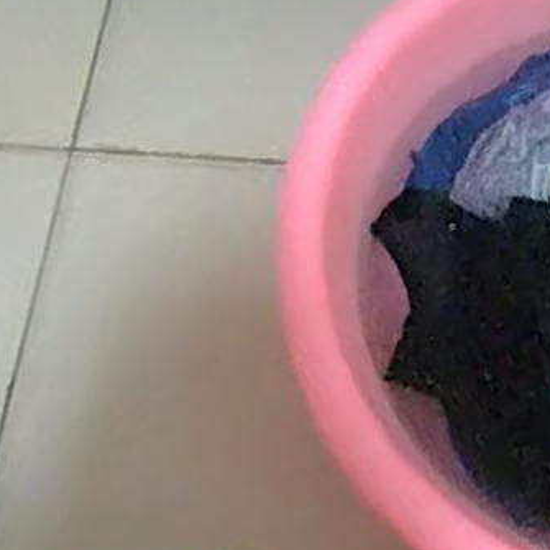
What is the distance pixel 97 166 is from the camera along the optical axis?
696 mm

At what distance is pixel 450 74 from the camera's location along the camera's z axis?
1.969 ft

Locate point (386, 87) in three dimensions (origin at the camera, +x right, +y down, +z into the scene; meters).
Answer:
(0.063, -0.104, 0.560)

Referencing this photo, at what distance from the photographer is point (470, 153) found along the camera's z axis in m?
0.60

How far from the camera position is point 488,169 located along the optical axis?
584mm

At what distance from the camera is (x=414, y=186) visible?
608mm

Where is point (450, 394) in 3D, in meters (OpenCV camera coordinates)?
(0.099, 0.066, 0.583)

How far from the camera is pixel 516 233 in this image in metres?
0.57

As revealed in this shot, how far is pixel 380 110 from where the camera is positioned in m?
0.56

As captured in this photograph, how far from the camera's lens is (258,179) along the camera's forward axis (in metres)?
0.70

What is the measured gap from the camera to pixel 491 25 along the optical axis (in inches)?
22.88
